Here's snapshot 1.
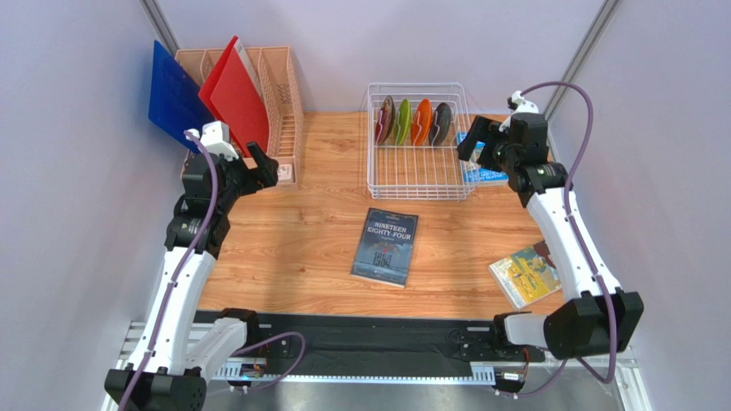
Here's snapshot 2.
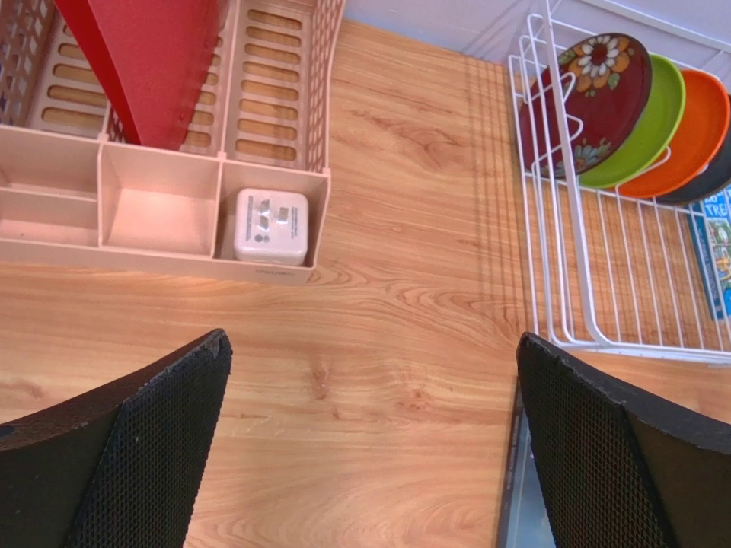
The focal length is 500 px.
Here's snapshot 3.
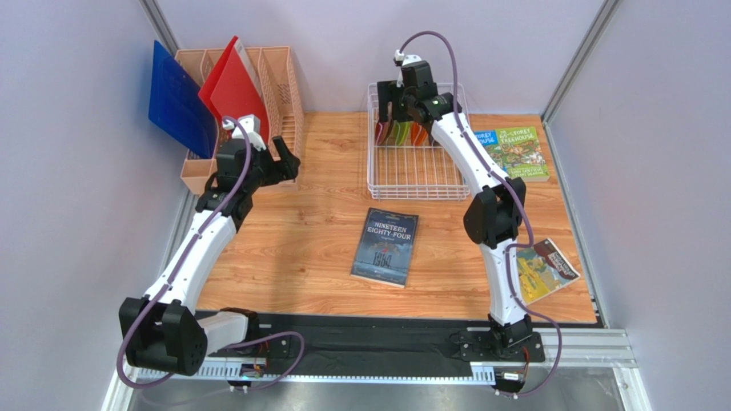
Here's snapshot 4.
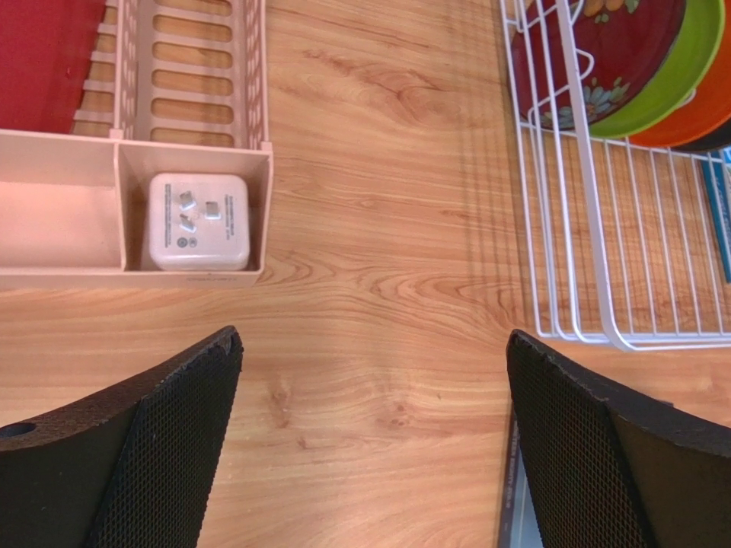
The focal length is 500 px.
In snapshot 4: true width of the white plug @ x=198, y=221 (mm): 57
